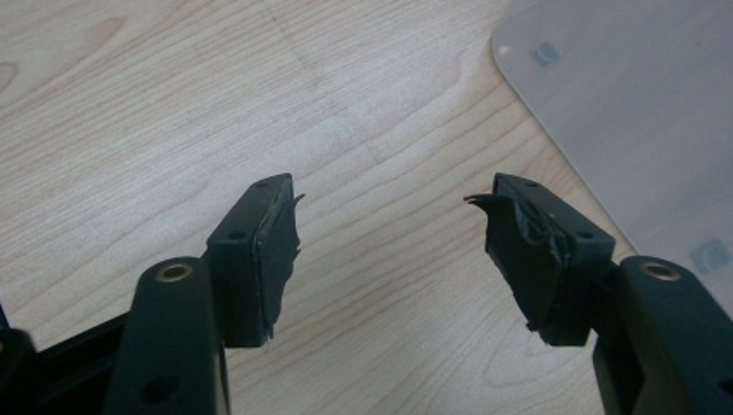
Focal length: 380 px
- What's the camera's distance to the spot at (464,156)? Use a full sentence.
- The spot at (464,156) sits 171 millimeters from the camera.
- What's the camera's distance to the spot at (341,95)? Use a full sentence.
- The spot at (341,95) sits 175 millimeters from the camera.
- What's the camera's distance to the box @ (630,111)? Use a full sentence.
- The box @ (630,111) sits 180 millimeters from the camera.
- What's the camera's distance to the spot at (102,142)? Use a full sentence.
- The spot at (102,142) sits 162 millimeters from the camera.
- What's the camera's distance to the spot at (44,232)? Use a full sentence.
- The spot at (44,232) sits 152 millimeters from the camera.
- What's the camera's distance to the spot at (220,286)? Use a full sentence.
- The spot at (220,286) sits 78 millimeters from the camera.
